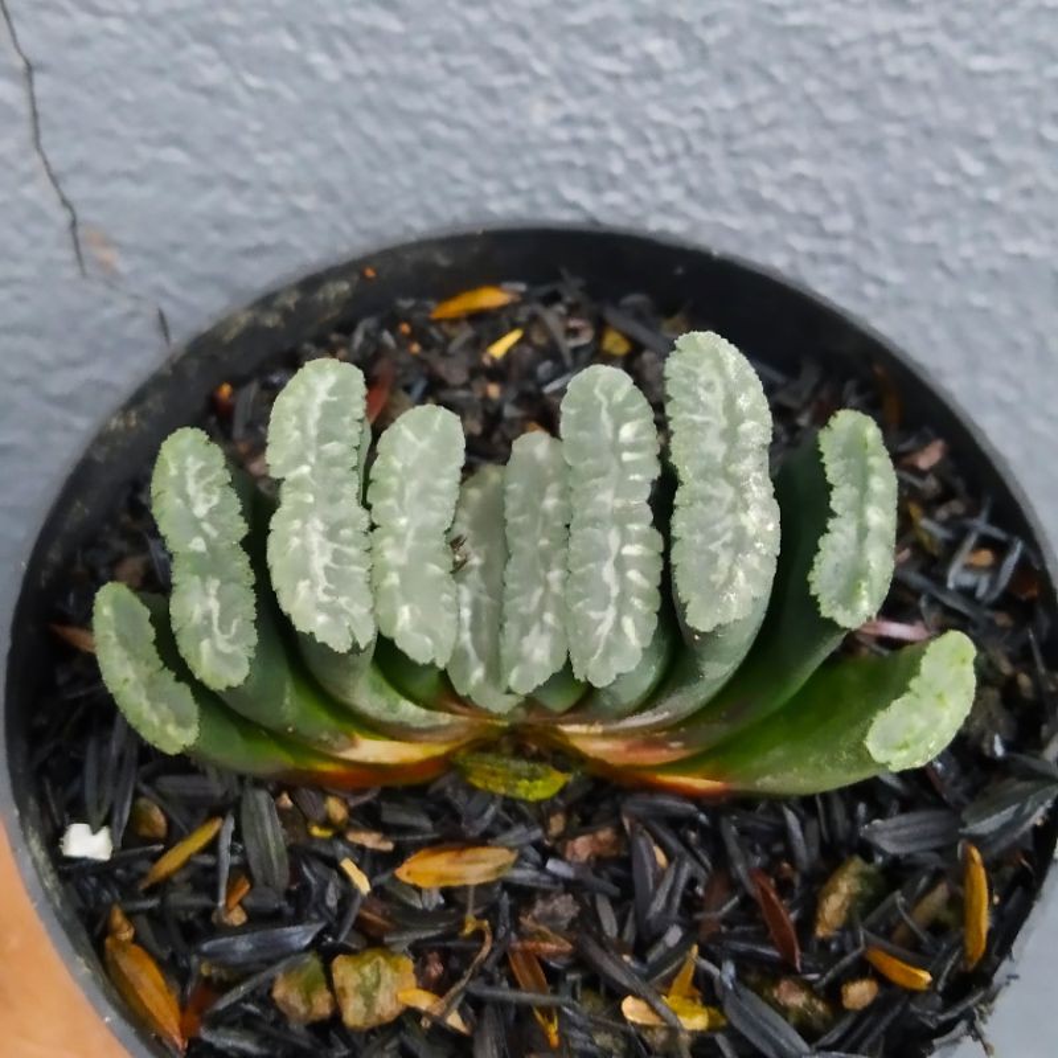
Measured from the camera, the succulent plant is 141mm away.
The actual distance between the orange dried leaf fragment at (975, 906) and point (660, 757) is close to 28mm.
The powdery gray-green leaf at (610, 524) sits 135mm from the camera.
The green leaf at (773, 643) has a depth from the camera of 146mm.
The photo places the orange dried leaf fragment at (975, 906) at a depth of 159mm.
